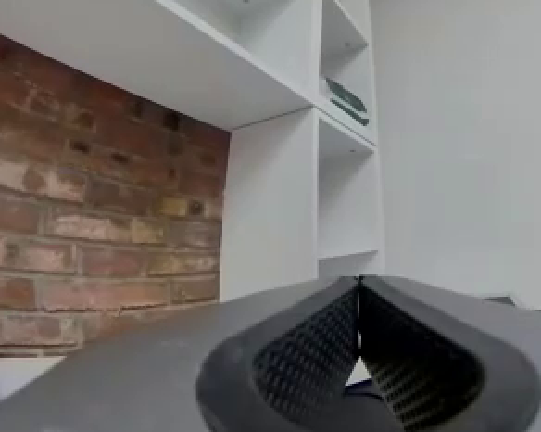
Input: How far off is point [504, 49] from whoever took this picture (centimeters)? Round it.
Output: It's about 67 cm away.
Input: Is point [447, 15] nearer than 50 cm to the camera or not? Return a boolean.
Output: False
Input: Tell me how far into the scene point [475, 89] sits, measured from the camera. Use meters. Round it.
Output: Roughly 0.77 m from the viewpoint.
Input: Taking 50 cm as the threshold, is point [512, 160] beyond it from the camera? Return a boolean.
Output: True
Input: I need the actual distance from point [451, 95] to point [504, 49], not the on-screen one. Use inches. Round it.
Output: About 12 in, straight-line.
